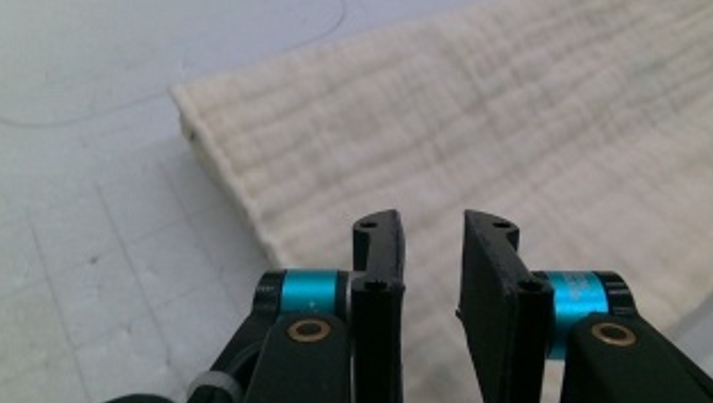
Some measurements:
<question>For this image, is the cream woven cloth at (604, 128) less than 10cm away from the camera?</question>
<answer>no</answer>
<question>How far is the surface at (584, 146) from me, looking through this camera?</question>
<answer>approximately 17.6cm</answer>
<question>What is the direct line distance between the cream woven cloth at (604, 128) and the surface at (115, 60)?</question>
<answer>approximately 18.4cm</answer>
<question>What's the depth of the surface at (568, 92) in this frame?</question>
<answer>approximately 17.6cm</answer>
